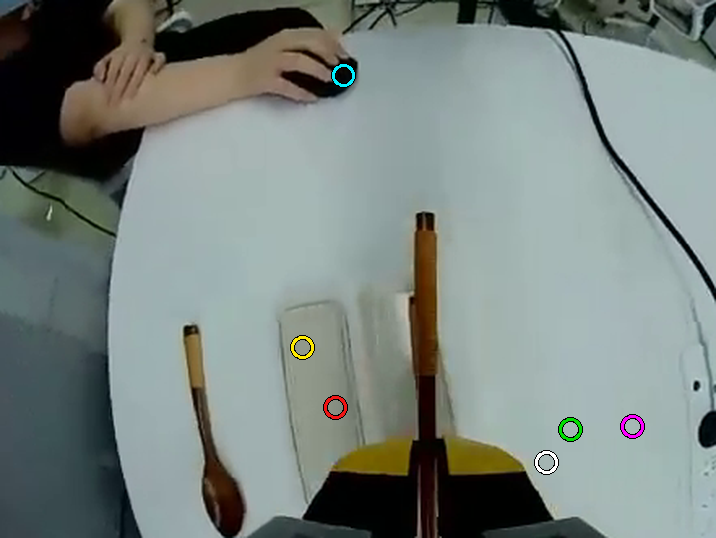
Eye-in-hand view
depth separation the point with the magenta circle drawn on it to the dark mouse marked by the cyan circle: 126 millimetres
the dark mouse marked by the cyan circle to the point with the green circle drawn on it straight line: 391 millimetres
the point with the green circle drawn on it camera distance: 207 millimetres
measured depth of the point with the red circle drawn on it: 243 millimetres
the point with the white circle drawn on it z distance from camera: 203 millimetres
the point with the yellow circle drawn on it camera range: 262 millimetres
